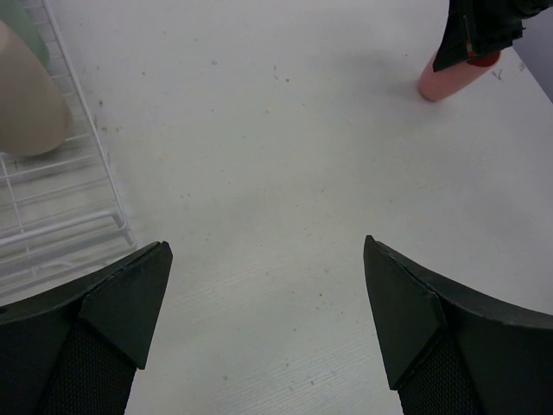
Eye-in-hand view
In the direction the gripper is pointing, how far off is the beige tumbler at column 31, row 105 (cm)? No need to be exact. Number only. 17
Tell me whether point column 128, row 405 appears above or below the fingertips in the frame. below
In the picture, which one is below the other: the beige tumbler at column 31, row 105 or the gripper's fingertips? the gripper's fingertips
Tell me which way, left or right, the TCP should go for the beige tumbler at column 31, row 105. left
